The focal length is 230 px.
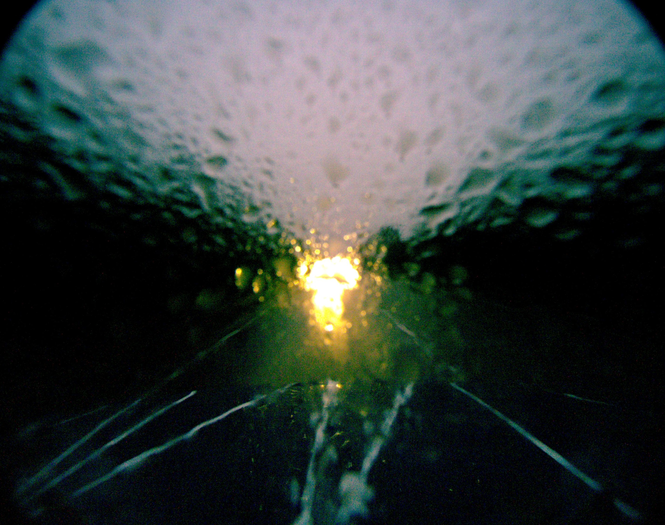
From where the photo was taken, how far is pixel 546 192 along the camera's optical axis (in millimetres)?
12351

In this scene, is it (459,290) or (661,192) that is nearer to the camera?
(661,192)

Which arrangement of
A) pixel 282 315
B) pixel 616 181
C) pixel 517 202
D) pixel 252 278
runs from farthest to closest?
pixel 252 278 > pixel 517 202 > pixel 616 181 > pixel 282 315

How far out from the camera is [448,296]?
1072 centimetres

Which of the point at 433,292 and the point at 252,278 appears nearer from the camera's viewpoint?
the point at 433,292

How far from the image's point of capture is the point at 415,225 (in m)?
29.0

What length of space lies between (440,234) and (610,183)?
1264 cm

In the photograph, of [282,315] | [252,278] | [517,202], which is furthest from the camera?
[252,278]

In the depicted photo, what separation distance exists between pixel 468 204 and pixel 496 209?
1.82 m

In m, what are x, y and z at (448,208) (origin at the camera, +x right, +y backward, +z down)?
(11.14, -22.68, -5.48)

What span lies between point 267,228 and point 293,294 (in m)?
55.6

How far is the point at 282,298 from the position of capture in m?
11.7

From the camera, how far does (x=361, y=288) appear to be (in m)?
15.2

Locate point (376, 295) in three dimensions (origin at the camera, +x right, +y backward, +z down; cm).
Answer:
(213, -1155, 151)

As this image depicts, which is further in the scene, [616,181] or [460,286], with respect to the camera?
[460,286]

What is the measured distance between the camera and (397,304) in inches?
362

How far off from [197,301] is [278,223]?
68.4 meters

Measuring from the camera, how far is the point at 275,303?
33.6 ft

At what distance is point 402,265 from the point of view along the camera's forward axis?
112ft

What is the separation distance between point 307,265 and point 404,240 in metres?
25.8

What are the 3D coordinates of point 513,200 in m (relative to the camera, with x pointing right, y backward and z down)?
(12.08, -15.70, -4.37)

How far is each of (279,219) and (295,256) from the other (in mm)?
38816

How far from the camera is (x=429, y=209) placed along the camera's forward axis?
26.9 m
